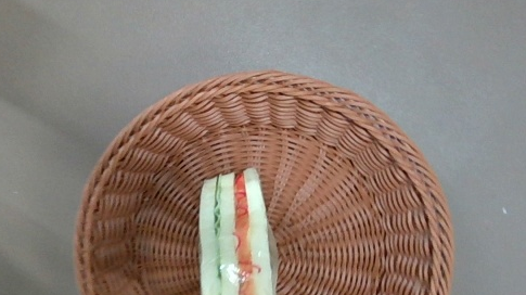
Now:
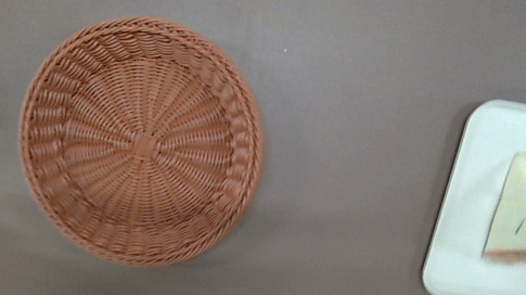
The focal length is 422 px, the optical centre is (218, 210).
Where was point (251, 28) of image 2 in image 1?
[473, 162]
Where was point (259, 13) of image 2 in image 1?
[496, 147]
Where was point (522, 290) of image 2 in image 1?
out of view
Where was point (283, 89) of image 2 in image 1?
[474, 258]
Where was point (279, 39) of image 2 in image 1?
[503, 193]
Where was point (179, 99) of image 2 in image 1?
[333, 214]
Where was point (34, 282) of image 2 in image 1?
out of view
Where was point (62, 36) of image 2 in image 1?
[209, 55]
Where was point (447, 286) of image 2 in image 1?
out of view
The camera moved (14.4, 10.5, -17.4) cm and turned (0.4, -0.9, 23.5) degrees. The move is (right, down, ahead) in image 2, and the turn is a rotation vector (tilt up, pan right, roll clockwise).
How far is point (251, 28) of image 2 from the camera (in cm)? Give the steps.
Match in image 1: (473, 162)
Lens distortion: small
With the camera's turn undone = (473, 162) rotated by (-0.4, 0.9, -23.5) degrees = (441, 65)
Shift in x = 441 − 251 = 190 px
Pixels from centre = 441 − 218 = 223 px
Depth = (focal length × move right − pixels from centre × move ahead) ÷ shift = (422 × 14.4 − 223 × (-17.4)) ÷ 190 = (6076.8 − (-3880.2)) ÷ 190 = 9957 ÷ 190 = 52.4 cm
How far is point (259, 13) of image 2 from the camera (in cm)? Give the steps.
Match in image 1: (496, 147)
Lens distortion: small
With the camera's turn undone = (496, 147) rotated by (-0.4, 0.9, -23.5) degrees = (457, 42)
Shift in x = 457 − 259 = 198 px
Pixels from centre = 457 − 218 = 239 px
Depth = (focal length × move right − pixels from centre × move ahead) ÷ shift = (422 × 14.4 − 239 × (-17.4)) ÷ 198 = (6076.8 − (-4158.6)) ÷ 198 = 10235.4 ÷ 198 = 51.7 cm
